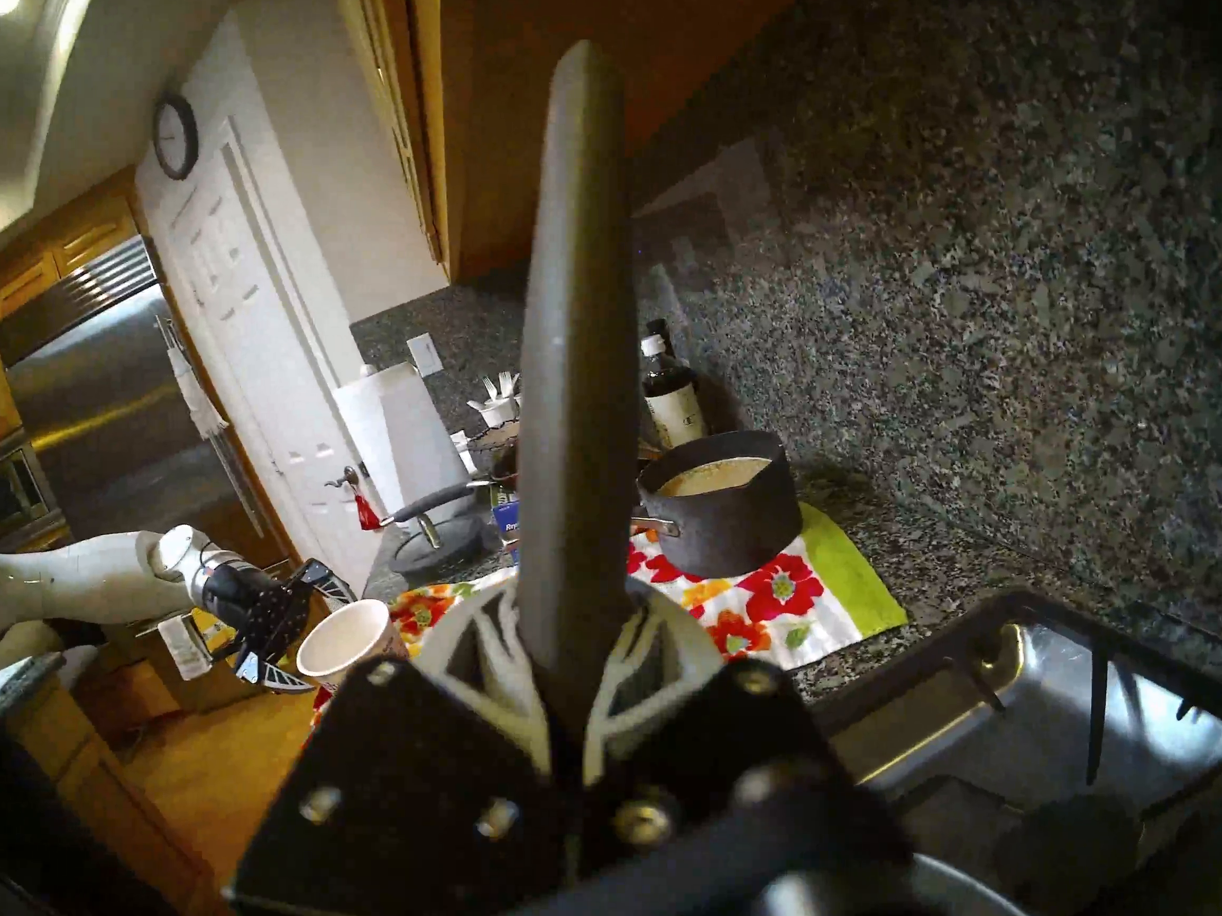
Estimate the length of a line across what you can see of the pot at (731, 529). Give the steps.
Physical span: about 12.5 cm
Edge pixels: (667, 521), (793, 487)
Apparent span = sqrt((793 - 667)^2 + (521 - 487)^2) = 131 px
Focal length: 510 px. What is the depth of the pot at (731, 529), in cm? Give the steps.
Distance from the camera = focal length * physical span / apparent span = 510 * 12.5 / 131 = 48.7 cm
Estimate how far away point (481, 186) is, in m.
0.619
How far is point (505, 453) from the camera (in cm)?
80.1
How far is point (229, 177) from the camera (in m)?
1.453
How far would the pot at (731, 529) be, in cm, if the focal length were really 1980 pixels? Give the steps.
Distance from the camera = focal length * physical span / apparent span = 1980 * 12.5 / 131 = 188.9 cm
